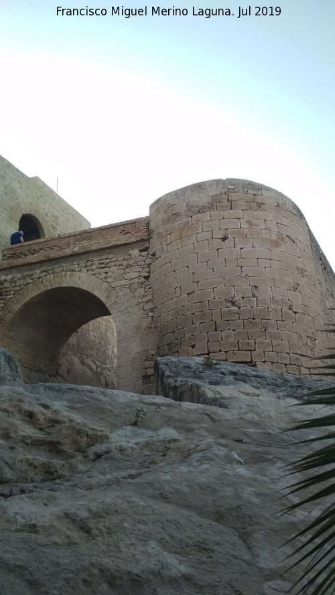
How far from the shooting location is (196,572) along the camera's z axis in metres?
1.77

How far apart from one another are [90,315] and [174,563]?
10.7 meters

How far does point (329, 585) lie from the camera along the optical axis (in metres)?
1.29

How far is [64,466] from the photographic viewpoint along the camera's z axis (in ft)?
8.28

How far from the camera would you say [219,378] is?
213 inches

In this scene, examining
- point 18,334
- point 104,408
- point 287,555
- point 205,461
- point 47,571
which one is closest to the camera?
point 47,571

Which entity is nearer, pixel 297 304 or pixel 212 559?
pixel 212 559

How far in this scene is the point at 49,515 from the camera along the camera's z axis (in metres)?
1.95

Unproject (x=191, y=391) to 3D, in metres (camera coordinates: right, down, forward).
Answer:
(0.20, 0.78, 4.69)

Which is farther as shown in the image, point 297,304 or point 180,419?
point 297,304

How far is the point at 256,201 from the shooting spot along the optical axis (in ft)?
34.2

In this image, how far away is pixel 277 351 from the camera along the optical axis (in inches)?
365

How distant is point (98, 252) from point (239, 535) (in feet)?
31.5

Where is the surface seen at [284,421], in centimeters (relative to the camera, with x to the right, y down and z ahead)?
(75, 80, 364)

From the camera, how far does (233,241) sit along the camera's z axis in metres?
10.0

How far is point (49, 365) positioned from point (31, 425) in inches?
391

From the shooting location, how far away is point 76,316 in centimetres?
1221

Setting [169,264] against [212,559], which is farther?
[169,264]

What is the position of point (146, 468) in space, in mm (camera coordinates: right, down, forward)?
(-94, 767, 2549)

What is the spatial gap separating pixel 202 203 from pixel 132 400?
731 centimetres

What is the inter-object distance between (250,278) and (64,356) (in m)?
5.33

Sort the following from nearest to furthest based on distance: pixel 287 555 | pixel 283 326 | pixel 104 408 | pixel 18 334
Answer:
pixel 287 555, pixel 104 408, pixel 283 326, pixel 18 334

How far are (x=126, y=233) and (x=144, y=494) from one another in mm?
9346
